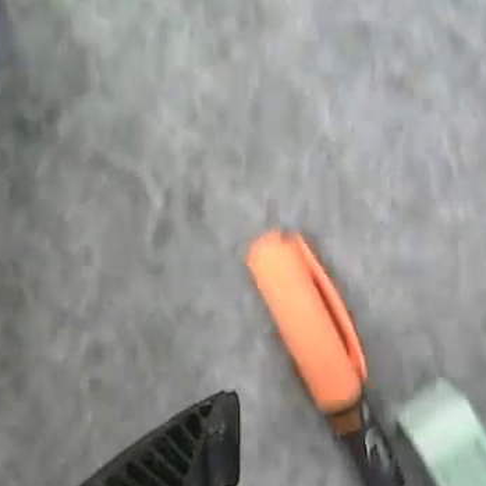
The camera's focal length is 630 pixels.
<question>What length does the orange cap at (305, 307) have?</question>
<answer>approx. 45 mm</answer>
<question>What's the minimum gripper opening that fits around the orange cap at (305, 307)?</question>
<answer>approx. 17 mm</answer>
